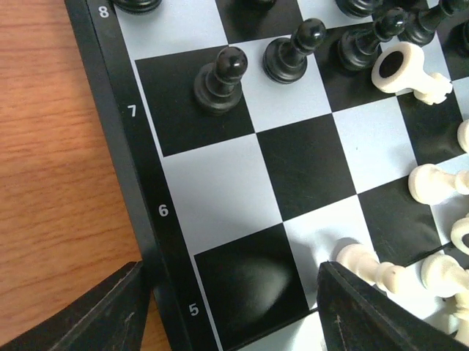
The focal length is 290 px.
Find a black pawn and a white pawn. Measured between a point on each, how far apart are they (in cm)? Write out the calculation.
Black pawn: pixel (286, 60), depth ≈ 9.1 cm
White pawn: pixel (432, 186), depth ≈ 10.4 cm
Difference in the image plane ≈ 7.0 cm
Depth difference = 10.4 - 9.1 = 1.3 cm
Straight-line distance = sqrt(difference in the image plane^2 + depth difference^2) = sqrt(7.0^2 + 1.3^2) = 7.1 cm
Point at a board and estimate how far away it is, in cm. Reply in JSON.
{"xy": [243, 197], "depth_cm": 9.3}
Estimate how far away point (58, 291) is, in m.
0.09
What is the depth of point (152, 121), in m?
0.09
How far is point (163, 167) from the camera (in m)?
0.09
